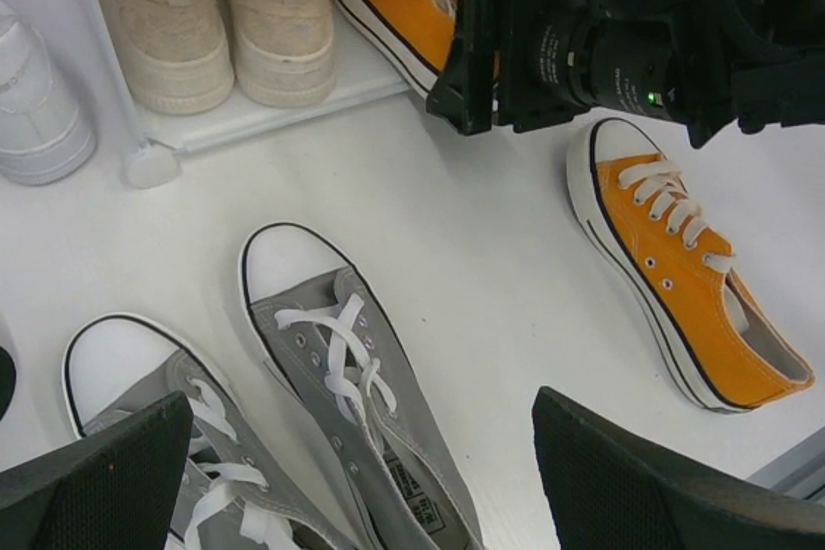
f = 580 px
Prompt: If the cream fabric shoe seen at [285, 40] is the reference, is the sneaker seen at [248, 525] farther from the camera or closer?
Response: closer

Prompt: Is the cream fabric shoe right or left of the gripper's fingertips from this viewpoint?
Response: left

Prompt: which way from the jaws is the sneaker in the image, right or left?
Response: left

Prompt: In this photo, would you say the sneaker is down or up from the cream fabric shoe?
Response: down

